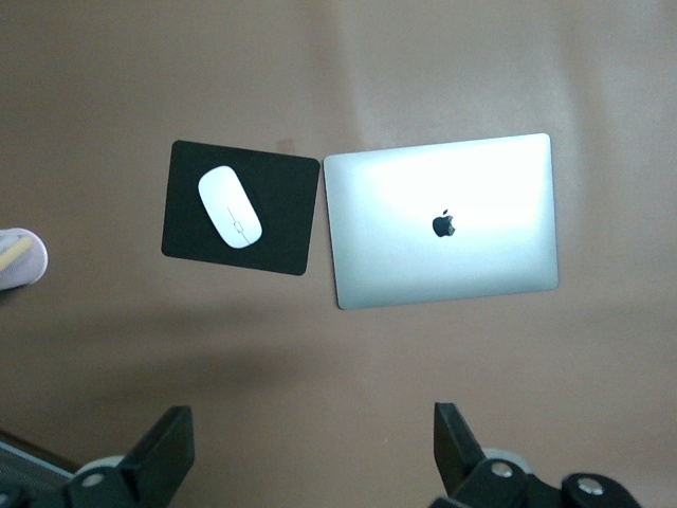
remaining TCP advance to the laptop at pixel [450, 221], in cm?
39.4
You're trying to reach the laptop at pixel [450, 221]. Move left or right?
right
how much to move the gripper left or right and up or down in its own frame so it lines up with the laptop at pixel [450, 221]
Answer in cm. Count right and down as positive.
15.5, -7.8
